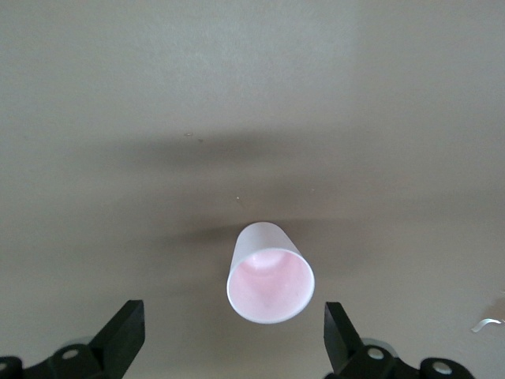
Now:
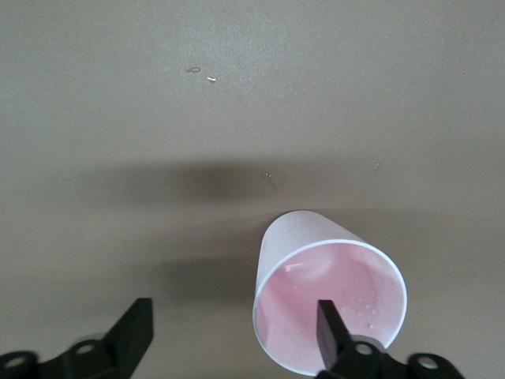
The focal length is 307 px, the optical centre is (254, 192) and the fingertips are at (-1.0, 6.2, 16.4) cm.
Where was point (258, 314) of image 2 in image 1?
[230, 287]
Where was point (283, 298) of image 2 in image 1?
[250, 278]
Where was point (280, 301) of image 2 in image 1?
[247, 280]
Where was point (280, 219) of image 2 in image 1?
[248, 227]
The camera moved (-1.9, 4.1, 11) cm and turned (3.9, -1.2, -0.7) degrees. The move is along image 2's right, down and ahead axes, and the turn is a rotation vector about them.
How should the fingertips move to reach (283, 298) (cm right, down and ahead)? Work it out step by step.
Match in image 1: (250, 278)
Lens distortion: small
Corrected for the turn = (250, 278) rotated by (-3.9, 1.2, 0.7) degrees = (255, 301)
Parallax in x = 255 − 283 = -28 px
Pixels from centre = 255 − 254 = 1 px
Depth = (focal length × move right − pixels from centre × move ahead) / parallax = (307 × (-1.9) − 1 × 11) / (-28) = (-583.3 − 11) / (-28) = -594.3 / (-28) = 21.2 cm
Right of the camera = (x − centre x) × depth / focal length = (283 − 254) × 21.2 / 307 = 2.0 cm
Down from the camera = (y − centre y) × depth / focal length = (298 − 192) × 21.2 / 307 = 7.3 cm
Offset = (right, down, depth) − fingertips = (2.0, 7.3, 21.2) − (-1.0, 6.2, 16.4) = (3.0, 1.1, 4.8) cm
Between the fingers? no
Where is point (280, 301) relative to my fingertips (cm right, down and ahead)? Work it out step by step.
Match in image 1: (247, 280)
Lens distortion: small
Corrected for the turn = (247, 280) rotated by (-3.9, 1.2, 0.7) degrees = (252, 303)
Parallax in x = 252 − 280 = -28 px
Pixels from centre = 252 − 254 = -2 px
Depth = (focal length × move right − pixels from centre × move ahead) / parallax = (307 × (-1.9) − (-2) × 11) / (-28) = (-583.3 − (-22)) / (-28) = -561.3 / (-28) = 20.0 cm
Right of the camera = (x − centre x) × depth / focal length = (280 − 254) × 20.0 / 307 = 1.7 cm
Down from the camera = (y − centre y) × depth / focal length = (301 − 192) × 20.0 / 307 = 7.1 cm
Offset = (right, down, depth) − fingertips = (1.7, 7.1, 20.0) − (-1.0, 6.2, 16.4) = (2.7, 0.9, 3.6) cm
Between the fingers? no
